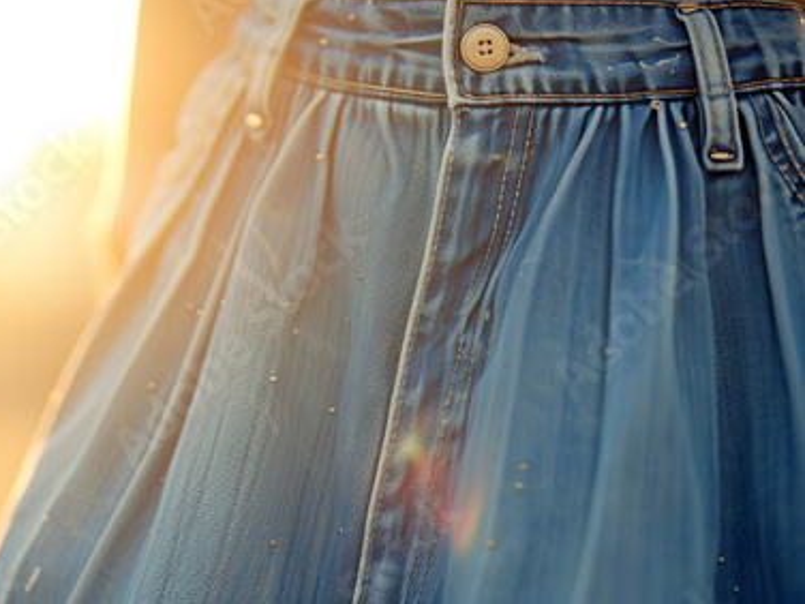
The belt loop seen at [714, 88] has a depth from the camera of 0.52 m.
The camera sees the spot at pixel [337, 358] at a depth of 0.54 m.
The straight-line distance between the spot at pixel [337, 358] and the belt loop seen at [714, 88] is 0.17 m.
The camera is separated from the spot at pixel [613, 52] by 0.53 m.
